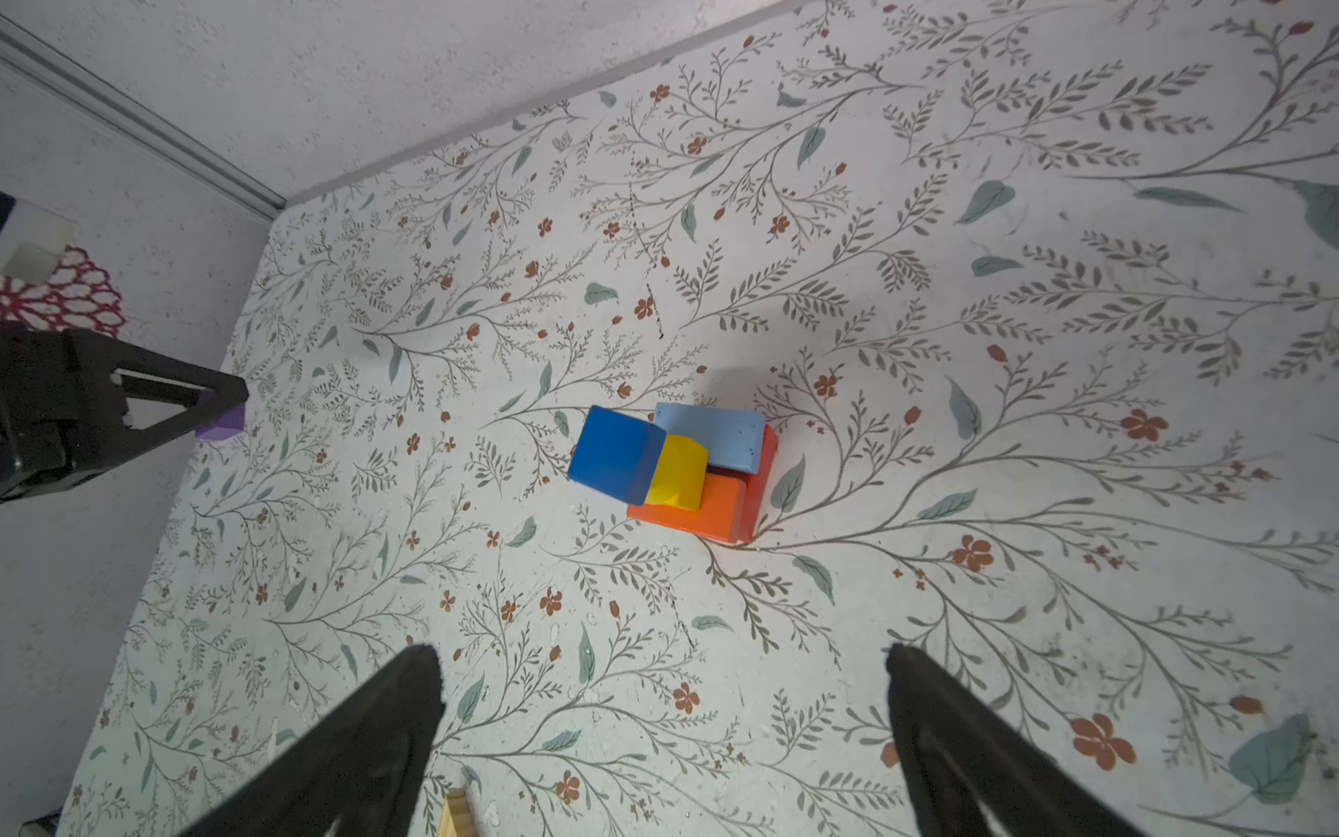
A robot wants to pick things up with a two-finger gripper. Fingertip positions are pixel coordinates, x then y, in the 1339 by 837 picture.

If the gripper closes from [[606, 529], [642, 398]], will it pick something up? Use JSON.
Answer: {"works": true}

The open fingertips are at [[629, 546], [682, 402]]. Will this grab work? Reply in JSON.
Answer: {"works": true}

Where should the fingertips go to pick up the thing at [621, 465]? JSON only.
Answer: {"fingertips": [[603, 555], [682, 384]]}

